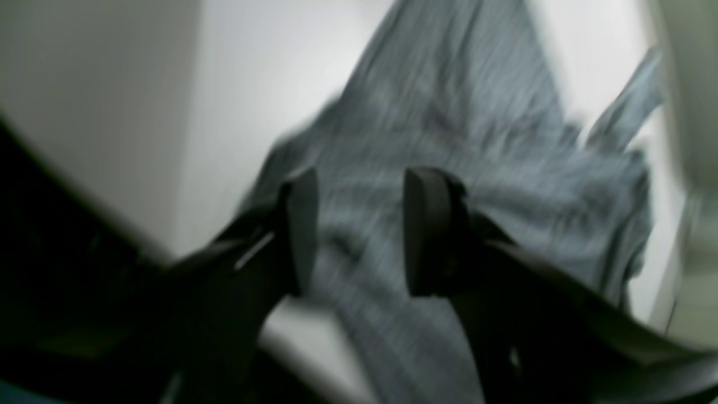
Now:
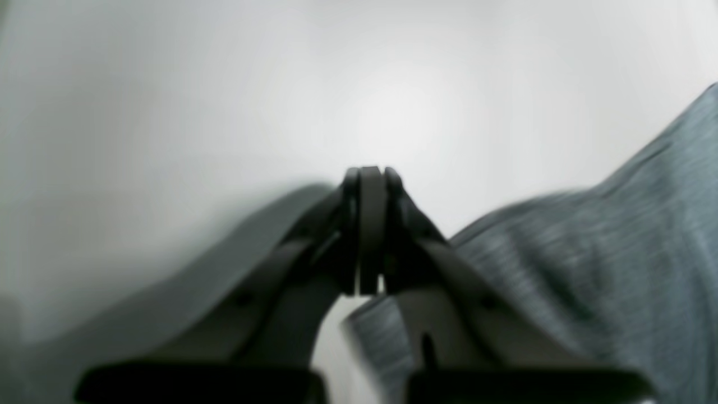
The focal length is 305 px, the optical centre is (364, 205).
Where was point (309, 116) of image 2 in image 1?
[345, 62]
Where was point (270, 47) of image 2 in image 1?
[327, 23]
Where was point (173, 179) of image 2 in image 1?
[281, 85]
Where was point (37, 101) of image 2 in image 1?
[223, 36]
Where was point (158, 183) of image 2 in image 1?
[275, 86]
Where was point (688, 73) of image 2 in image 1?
[560, 65]
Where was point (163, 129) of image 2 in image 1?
[277, 59]
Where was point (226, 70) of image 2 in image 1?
[306, 32]
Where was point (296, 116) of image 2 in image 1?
[338, 61]
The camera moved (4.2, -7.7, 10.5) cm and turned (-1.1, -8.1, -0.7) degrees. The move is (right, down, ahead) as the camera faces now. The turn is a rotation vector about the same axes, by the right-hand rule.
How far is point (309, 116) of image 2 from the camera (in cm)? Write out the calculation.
Same point in image 1: (345, 62)
Lens distortion: small
Without the rotation = (345, 62) rotated by (1.1, 8.1, 0.7) degrees = (390, 55)
Disparity in x = 390 - 309 = 81 px
Pixels from centre = 390 - 364 = 26 px
Depth = (focal length · move right - pixels from centre · move ahead) / disparity = (305 · 4.2 - 26 · 10.5) / 81 = (1281 - 273) / 81 = 1008 / 81 = 12.4 cm
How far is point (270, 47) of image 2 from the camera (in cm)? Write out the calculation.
Same point in image 1: (327, 23)
Lens distortion: small
Without the rotation = (327, 23) rotated by (1.1, 8.1, 0.7) degrees = (372, 16)
Disparity in x = 372 - 270 = 102 px
Pixels from centre = 372 - 364 = 8 px
Depth = (focal length · move right - pixels from centre · move ahead) / disparity = (305 · 4.2 - 8 · 10.5) / 102 = (1281 - 84) / 102 = 1197 / 102 = 11.7 cm
